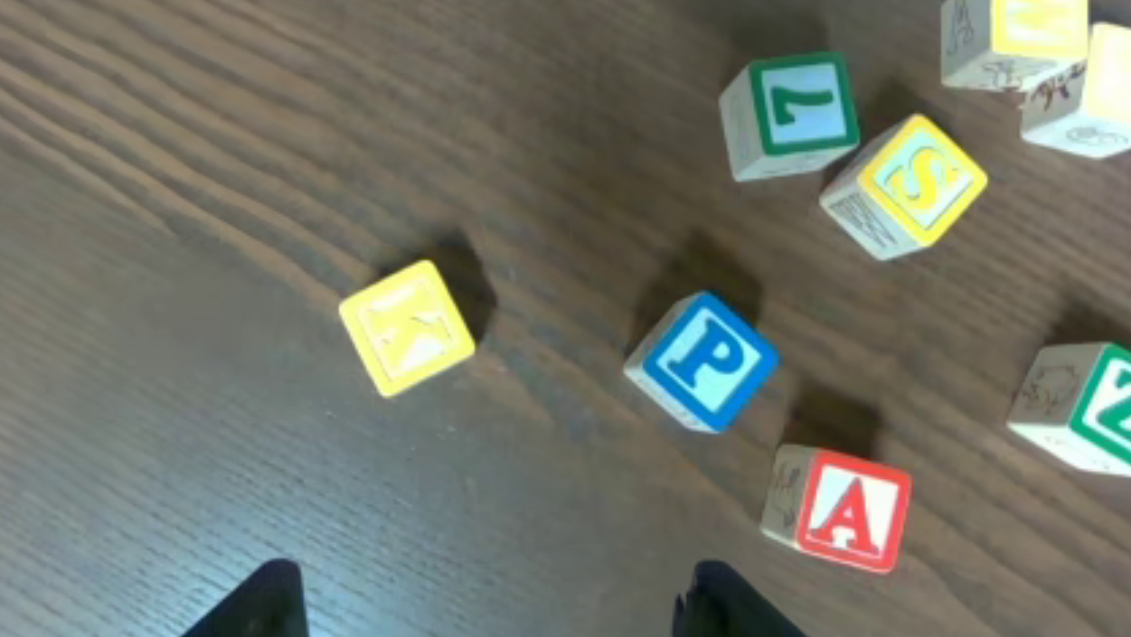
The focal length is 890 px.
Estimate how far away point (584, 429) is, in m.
0.278
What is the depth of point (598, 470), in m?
0.277
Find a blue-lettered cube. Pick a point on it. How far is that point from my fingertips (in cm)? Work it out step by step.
Where the fingertips would meet: pixel (477, 614), depth ≈ 9.5 cm
Blue-lettered cube: pixel (706, 359), depth ≈ 25.2 cm
Ahead = object depth − fingertip depth = 25.2 − 9.5 = 15.7 cm
Right of the fingertips ≈ 6.4 cm
Down from the fingertips ≈ -1.8 cm
Total distance = √(ahead² + right² + down²) = √(15.7² + 6.4² + (-1.8)²) = 17.0 cm
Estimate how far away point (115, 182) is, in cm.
28.2
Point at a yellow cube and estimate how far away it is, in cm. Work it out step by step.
Pixel: (410, 337)
Edge pixels: (382, 279), (431, 376)
Size in pixels = √((431 − 382)² + (376 − 279)²) = 109 px
Real size ≈ 3.1 cm
Depth = focal length × real size / size in pixels = 890 × 3.1 / 109 = 25.3 cm
